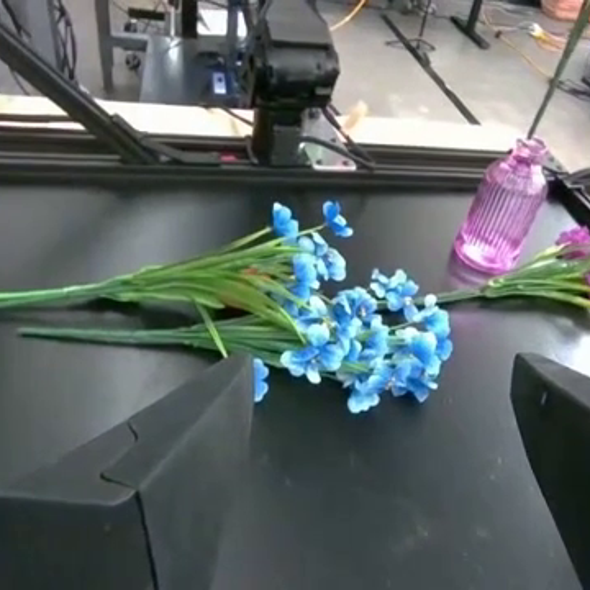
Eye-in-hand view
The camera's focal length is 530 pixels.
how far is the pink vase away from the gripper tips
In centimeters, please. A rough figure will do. 41
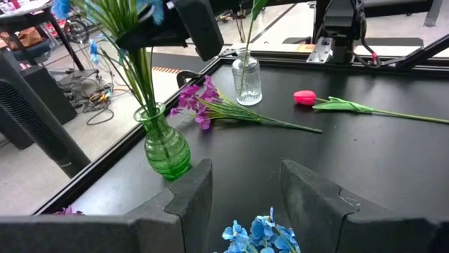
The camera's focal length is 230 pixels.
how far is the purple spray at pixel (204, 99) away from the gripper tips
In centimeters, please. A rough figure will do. 44
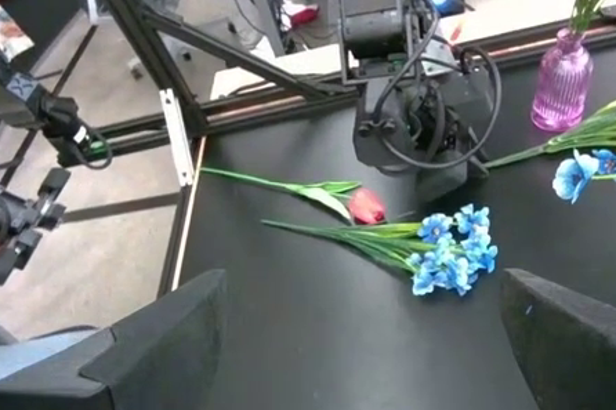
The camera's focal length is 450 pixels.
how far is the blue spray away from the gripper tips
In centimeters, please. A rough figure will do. 41
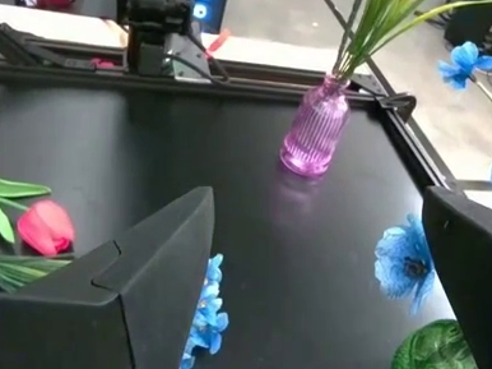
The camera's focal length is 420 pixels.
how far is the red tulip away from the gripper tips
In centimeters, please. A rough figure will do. 32
